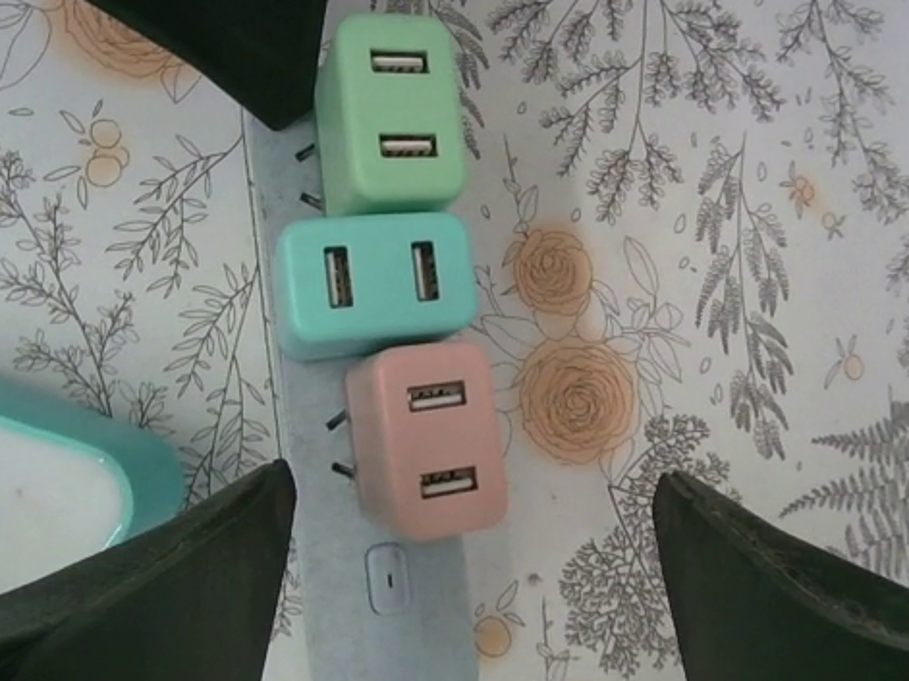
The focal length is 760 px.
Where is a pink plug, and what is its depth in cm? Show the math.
Position in the image: (423, 438)
Opposite edges: (414, 345), (438, 536)
Apparent size = √((438 − 414)² + (536 − 345)²) = 193 px
Real size ≈ 4.0 cm
Depth = focal length × real size / apparent size = 760 × 4.0 / 193 = 15.8 cm
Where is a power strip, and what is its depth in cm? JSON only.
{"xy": [365, 653], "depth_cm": 19.7}
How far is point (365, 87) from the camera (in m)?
0.155
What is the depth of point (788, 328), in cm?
26.2
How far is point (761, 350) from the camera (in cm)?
25.9
